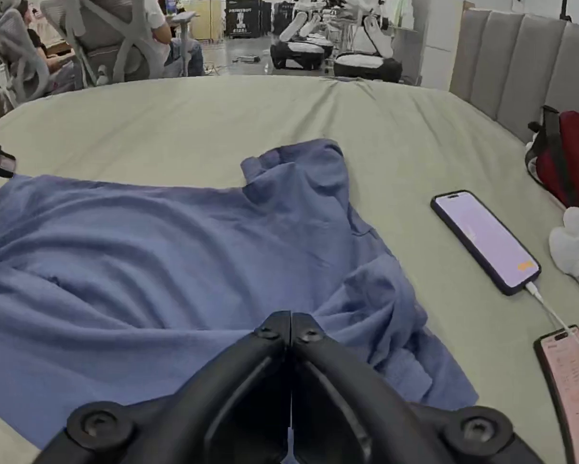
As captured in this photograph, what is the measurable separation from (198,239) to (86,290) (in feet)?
0.395

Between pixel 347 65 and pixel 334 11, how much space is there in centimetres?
118.3

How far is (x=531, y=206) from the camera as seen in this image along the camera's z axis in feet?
1.040

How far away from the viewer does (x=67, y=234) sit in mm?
241

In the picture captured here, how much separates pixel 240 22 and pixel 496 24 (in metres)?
6.885

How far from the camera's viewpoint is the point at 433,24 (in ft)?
6.223

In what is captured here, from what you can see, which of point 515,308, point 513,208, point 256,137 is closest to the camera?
point 515,308

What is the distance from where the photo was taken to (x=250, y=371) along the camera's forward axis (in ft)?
0.246

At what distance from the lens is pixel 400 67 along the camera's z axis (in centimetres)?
222.9

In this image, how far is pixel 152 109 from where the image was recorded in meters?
0.557

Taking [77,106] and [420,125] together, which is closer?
[420,125]

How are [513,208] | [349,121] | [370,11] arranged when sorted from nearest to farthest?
1. [513,208]
2. [349,121]
3. [370,11]

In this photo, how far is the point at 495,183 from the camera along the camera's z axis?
362 mm

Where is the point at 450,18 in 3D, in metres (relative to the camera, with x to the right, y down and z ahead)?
(1.615, -2.050, 1.792)

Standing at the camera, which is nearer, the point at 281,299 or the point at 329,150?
the point at 281,299

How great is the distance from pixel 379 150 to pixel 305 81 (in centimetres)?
49.0

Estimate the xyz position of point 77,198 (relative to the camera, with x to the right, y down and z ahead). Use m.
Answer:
(-0.274, -0.033, 0.282)

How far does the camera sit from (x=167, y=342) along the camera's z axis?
0.171 m

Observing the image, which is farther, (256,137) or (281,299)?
(256,137)

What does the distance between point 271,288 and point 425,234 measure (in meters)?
0.181

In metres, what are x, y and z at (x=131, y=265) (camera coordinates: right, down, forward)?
(-0.145, 0.034, 0.226)

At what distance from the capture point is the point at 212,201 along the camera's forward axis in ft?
0.960

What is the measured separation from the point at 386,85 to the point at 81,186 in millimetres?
897
